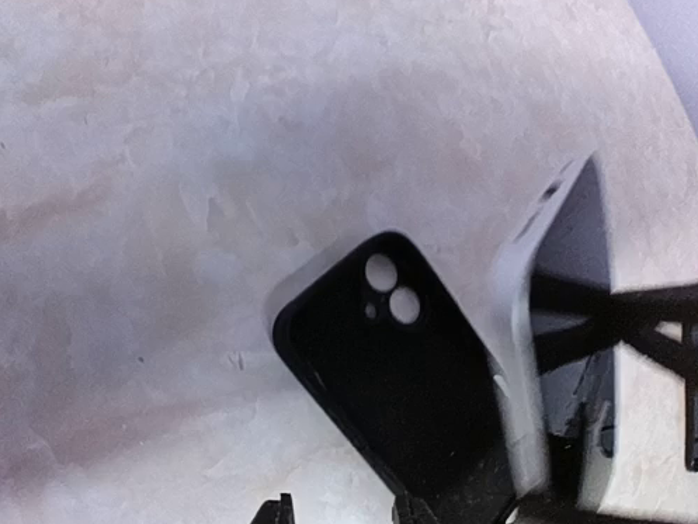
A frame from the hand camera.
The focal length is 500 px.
**Question:** Estimate how far the point at (103, 146) lies from the point at (77, 252) in the physical scene. Tell me briefly.
**Answer:** Roughly 4.3 cm in a straight line.

**Question:** What's the camera's distance to the point at (663, 169)? Tell me briefly.
**Answer:** It's 38.2 cm away.

**Question:** The point at (103, 146) — depth? Tell me briefly.
**Answer:** It's 17.3 cm away.

**Question:** In this photo, does the point at (304, 367) lie less than 40 cm from the point the shot was taken from? Write 1 for yes and 0 for no.
**Answer:** 1

**Question:** For the point at (77, 252) and the point at (594, 364), whose distance to the camera is larger? Tell me briefly.
**Answer:** The point at (77, 252).

**Question:** Estimate the distance from the camera to the point at (438, 44). Tell me briefly.
**Answer:** I'd say 27.4 cm.

**Question:** What's the length of the vector from the point at (663, 169) to the point at (268, 16)? Tell me briefly.
**Answer:** Around 36.2 cm.

**Question:** What's the camera's distance to the point at (268, 16)? Tell me briefly.
**Answer:** The point at (268, 16) sits about 22.4 cm away.

